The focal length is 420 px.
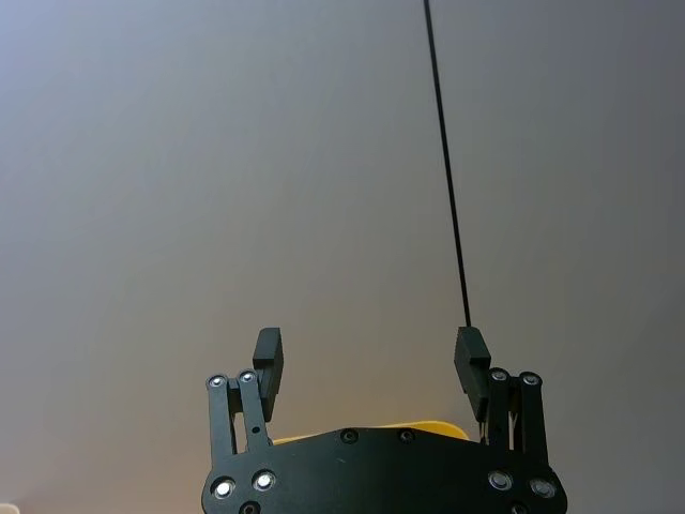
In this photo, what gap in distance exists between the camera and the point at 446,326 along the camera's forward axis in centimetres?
35.9

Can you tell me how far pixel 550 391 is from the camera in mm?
362

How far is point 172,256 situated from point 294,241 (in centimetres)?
10.9

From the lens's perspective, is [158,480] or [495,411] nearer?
[495,411]

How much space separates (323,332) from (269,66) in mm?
223

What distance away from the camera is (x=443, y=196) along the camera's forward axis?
0.337m

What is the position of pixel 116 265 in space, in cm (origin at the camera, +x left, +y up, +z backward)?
(20.3, -0.7, -37.1)

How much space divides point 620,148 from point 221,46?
0.318 meters

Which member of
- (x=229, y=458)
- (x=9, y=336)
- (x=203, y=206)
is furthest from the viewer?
(x=9, y=336)

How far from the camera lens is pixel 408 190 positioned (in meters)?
0.339

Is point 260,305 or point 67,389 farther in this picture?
point 67,389

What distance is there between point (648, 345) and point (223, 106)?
400mm

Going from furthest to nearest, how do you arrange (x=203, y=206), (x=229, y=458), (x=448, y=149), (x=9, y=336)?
(x=9, y=336) > (x=203, y=206) > (x=448, y=149) > (x=229, y=458)

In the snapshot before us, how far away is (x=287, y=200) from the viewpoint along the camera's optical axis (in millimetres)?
348

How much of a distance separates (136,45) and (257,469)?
1.134 feet

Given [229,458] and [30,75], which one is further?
[30,75]

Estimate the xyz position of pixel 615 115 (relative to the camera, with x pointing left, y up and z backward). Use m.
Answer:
(-0.204, 0.107, -0.313)

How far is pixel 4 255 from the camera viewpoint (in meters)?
0.376

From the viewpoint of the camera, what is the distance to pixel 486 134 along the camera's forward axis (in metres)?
0.325

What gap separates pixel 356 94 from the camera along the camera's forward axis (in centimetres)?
32.8

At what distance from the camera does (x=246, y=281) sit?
0.365 meters

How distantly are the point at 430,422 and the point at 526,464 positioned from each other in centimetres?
28.3

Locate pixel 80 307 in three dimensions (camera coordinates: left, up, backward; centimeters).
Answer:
(24.1, -4.7, -38.1)
